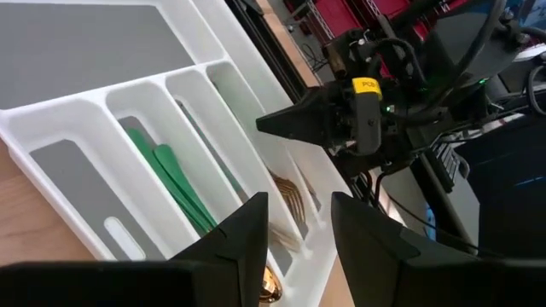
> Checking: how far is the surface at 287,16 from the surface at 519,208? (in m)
3.134
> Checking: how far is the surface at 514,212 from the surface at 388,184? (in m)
3.143
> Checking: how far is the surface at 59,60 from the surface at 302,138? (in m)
0.228
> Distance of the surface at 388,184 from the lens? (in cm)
67.4
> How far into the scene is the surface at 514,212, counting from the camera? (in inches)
112.1
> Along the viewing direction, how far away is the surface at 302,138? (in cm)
29.1
